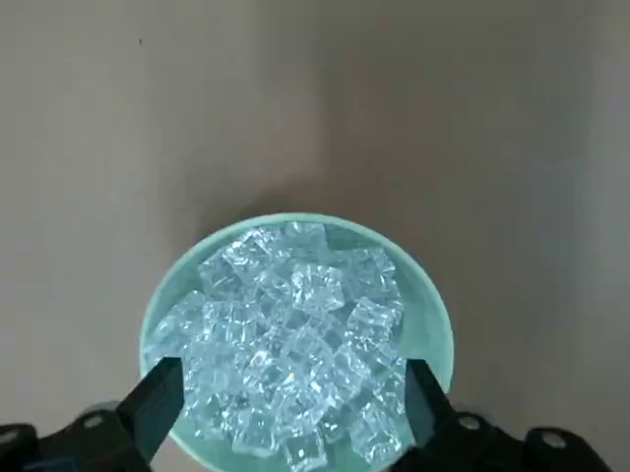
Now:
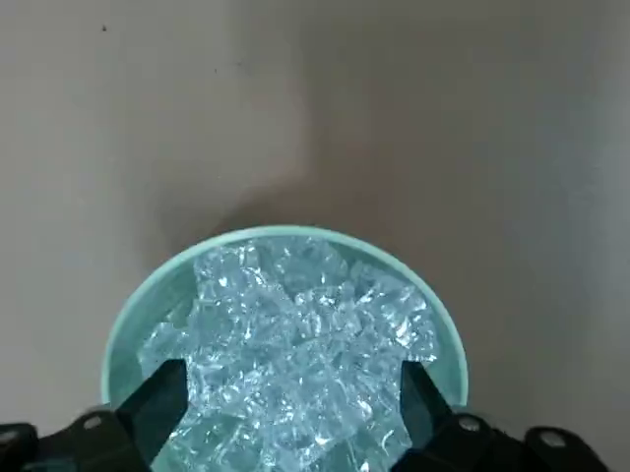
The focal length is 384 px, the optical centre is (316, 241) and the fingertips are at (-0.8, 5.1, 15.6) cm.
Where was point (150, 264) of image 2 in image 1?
[178, 251]
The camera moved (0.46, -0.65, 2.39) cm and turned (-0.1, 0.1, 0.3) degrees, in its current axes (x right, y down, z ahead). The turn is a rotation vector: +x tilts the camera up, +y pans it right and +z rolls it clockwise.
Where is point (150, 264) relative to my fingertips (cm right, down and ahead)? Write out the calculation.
In image 1: (178, 251)
Lens distortion: small
With the camera's turn undone = (178, 251) rotated by (0.1, -0.1, -0.3) degrees = (177, 251)
Disparity in x = 177 - 150 = 27 px
Pixels from centre = 177 - 316 = -139 px
Depth = (focal length * move right - pixels from centre * move ahead) / disparity = (384 * 0.46 - (-139) * 2.39) / 27 = (176.64 - (-332.21)) / 27 = 508.85 / 27 = 18.8 cm
Right of the camera = (x - centre x) * depth / focal length = (150 - 316) * 18.8 / 384 = -8.1 cm
Down from the camera = (y - centre y) * depth / focal length = (264 - 241) * 18.8 / 384 = 1.1 cm
From the fingertips = (right, down, depth) - fingertips = (-8.1, 1.1, 18.8) - (-0.8, 5.1, 15.6) = (-7.3, -4.0, 3.2) cm
Between the fingers? no
